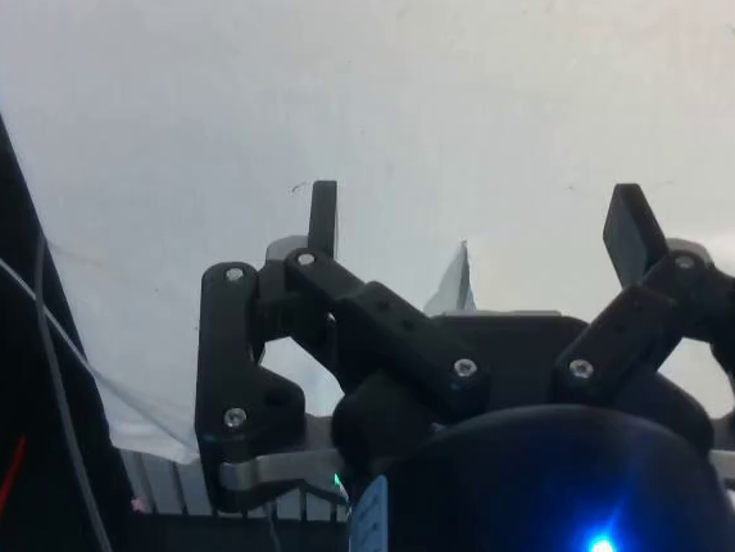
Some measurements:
Operator: what is distance of the spot at pixel (153,184) to the camera
Reply in plain English.
Robot: The camera sees the spot at pixel (153,184) at a depth of 65.5 cm.
Operator: Distance from camera to the spot at pixel (421,271) minus distance to the spot at pixel (226,78): what is it? Reply in plain English.
Robot: In this image, the spot at pixel (421,271) is behind the spot at pixel (226,78) by roughly 12.8 cm.
Operator: ok so the spot at pixel (92,343) and the spot at pixel (612,117), which one is further away from the camera in this shot
Reply in plain English.
Robot: Between the spot at pixel (92,343) and the spot at pixel (612,117), the object deeper in the scene is the spot at pixel (92,343).
Operator: depth from camera for the spot at pixel (266,123)
Reply in plain English.
Robot: Seen from the camera, the spot at pixel (266,123) lies at a depth of 60.9 cm.
Operator: What distance separates the spot at pixel (209,60) from the camera? Reply in plain English.
Robot: The camera is separated from the spot at pixel (209,60) by 57.4 cm.
Operator: Not the pixel distance, the real one: how far is the spot at pixel (266,123) from the spot at pixel (209,60)? Reply in plain English.
Robot: The Euclidean distance from the spot at pixel (266,123) to the spot at pixel (209,60) measures 6.2 cm.
